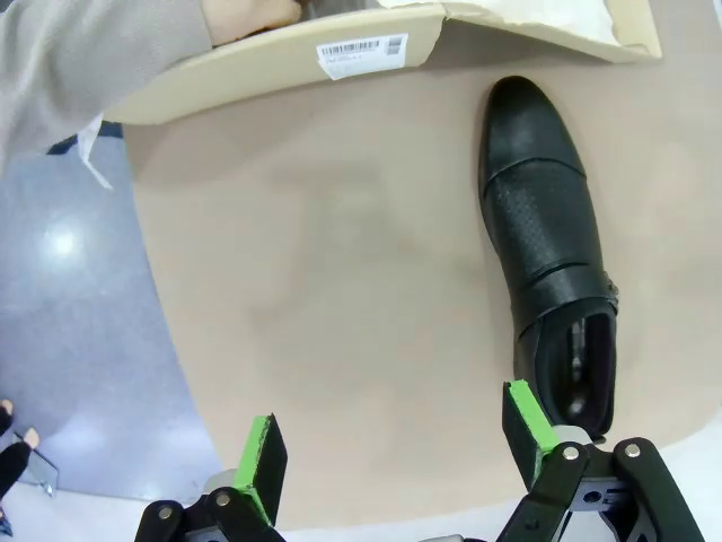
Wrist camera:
The camera's distance to point (241, 375) comes out to 0.344 metres.
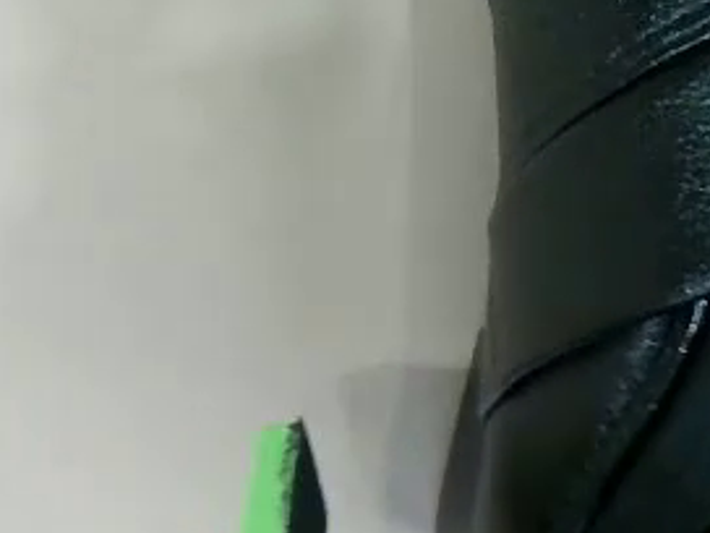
The camera's distance to point (291, 299) comes out to 0.167 metres.
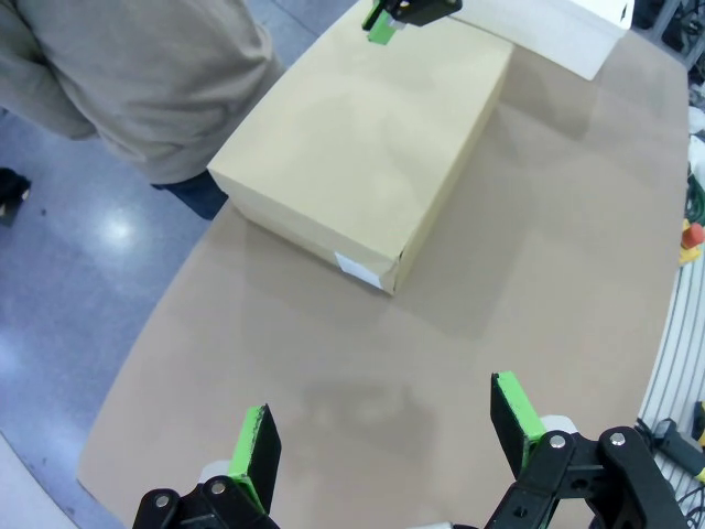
The camera's distance to point (343, 422) comes out to 0.415 metres.
